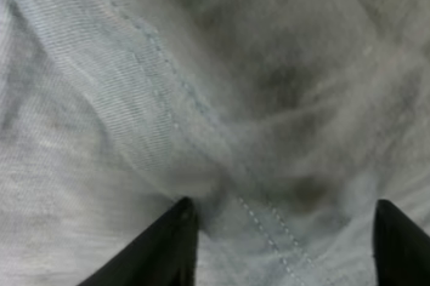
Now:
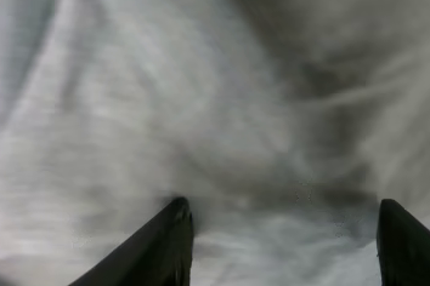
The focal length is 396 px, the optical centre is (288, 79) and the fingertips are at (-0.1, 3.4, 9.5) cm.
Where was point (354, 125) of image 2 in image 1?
[292, 143]
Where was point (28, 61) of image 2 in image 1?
out of view
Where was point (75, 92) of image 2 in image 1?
[14, 124]
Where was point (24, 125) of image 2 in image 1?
out of view
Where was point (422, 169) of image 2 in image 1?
[367, 179]
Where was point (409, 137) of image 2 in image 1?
[351, 150]
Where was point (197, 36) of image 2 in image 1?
[132, 67]
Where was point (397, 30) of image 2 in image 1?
[322, 55]
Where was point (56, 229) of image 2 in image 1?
[3, 259]
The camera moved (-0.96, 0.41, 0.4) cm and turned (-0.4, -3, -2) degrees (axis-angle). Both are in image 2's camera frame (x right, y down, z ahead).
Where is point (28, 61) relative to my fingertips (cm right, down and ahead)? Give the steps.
In image 1: out of view, so can't triangulate
Depth by eye ≈ 7.6 cm
Right of the camera = (x - centre x) * depth / focal length = (28 - 288) * 7.6 / 396 = -5.0 cm
Down from the camera = (y - centre y) * depth / focal length = (61 - 79) * 7.6 / 396 = -0.3 cm
From the fingertips = (right, down, depth) - fingertips = (-5.0, -0.3, 7.6) - (-0.1, 3.4, 9.5) = (-4.9, -3.7, -1.9) cm
Would closing now pinch that exact spot? no
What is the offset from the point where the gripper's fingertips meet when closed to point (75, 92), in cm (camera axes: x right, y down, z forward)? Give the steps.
In image 1: (14, 124)
Lens distortion: small
Without the rotation = (14, 124) rotated by (0.4, 3, 2) degrees = (42, 111)
Disparity in x = 42 - 75 = -33 px
Pixels from centre = 42 - 288 = -246 px
Depth = (focal length * move right - pixels from centre * move ahead) / disparity = (396 * (-0.96) - (-246) * 0.4) / (-33) = (-380.16 - (-98.4)) / (-33) = -281.76 / (-33) = 8.5 cm
Right of the camera = (x - centre x) * depth / focal length = (75 - 288) * 8.5 / 396 = -4.6 cm
Down from the camera = (y - centre y) * depth / focal length = (92 - 79) * 8.5 / 396 = 0.3 cm
From the fingertips = (right, down, depth) - fingertips = (-4.6, 0.3, 8.5) - (-0.1, 3.4, 9.5) = (-4.5, -3.1, -1.0) cm
Would closing now pinch that exact spot? no
